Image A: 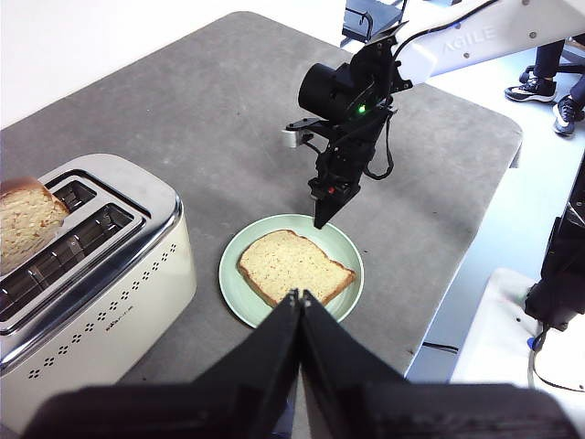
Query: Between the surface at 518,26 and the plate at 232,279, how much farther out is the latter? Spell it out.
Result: Twenty centimetres.
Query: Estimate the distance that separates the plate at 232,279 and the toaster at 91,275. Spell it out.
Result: Twenty-four centimetres.
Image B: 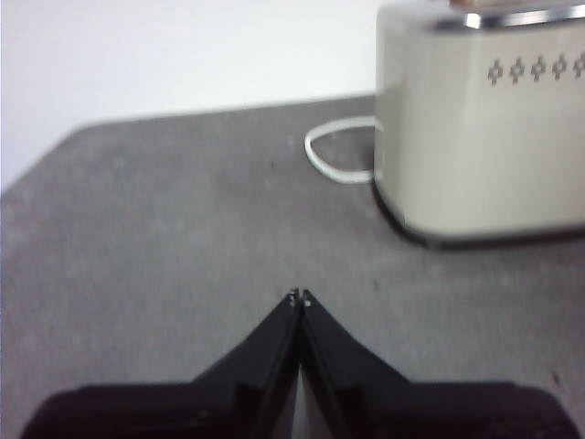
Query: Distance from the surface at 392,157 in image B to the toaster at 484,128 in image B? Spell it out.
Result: Nine centimetres.
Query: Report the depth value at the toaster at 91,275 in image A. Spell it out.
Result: Thirty-seven centimetres.
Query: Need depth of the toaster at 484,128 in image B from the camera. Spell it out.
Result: Twenty-eight centimetres.
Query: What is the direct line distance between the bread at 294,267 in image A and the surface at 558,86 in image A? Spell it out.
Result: Two hundred forty-nine centimetres.
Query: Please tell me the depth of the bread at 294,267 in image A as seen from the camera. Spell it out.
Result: Fifty-nine centimetres.
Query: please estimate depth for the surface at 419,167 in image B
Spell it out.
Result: Thirty-one centimetres.
